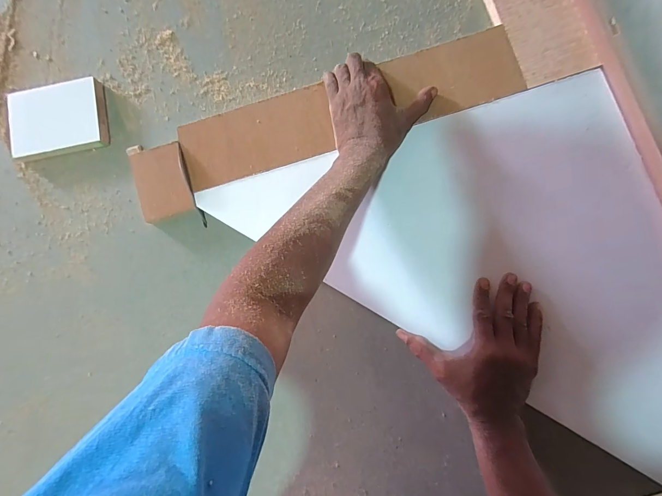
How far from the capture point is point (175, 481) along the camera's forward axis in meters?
0.14

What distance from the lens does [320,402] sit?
0.44m

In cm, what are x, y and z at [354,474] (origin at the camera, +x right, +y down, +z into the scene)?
(3.0, 29.0, 42.5)

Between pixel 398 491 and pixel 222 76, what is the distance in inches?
24.79

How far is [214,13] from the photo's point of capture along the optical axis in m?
0.52

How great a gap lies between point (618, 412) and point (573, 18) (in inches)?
20.73

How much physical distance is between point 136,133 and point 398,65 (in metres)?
0.40

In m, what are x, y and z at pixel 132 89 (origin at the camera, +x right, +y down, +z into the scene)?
(-0.305, -0.244, 0.510)

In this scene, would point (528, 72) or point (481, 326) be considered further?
point (528, 72)

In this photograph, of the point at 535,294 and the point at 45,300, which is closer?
the point at 535,294

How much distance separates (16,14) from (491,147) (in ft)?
2.54

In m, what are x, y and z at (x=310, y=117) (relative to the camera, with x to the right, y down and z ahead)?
(-0.029, -0.184, 0.468)

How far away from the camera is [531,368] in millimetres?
379

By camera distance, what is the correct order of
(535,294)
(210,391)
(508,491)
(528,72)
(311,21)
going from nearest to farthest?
(210,391) → (508,491) → (535,294) → (528,72) → (311,21)

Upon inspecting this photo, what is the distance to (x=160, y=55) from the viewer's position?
515 millimetres

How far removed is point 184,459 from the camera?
0.477 feet

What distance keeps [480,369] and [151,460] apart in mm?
337

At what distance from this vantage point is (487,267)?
423mm

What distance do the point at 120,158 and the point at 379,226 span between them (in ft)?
1.29

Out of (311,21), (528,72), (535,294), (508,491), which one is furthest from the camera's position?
(311,21)

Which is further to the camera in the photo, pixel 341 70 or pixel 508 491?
pixel 341 70

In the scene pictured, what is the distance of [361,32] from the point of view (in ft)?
1.65

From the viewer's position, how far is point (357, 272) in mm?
442
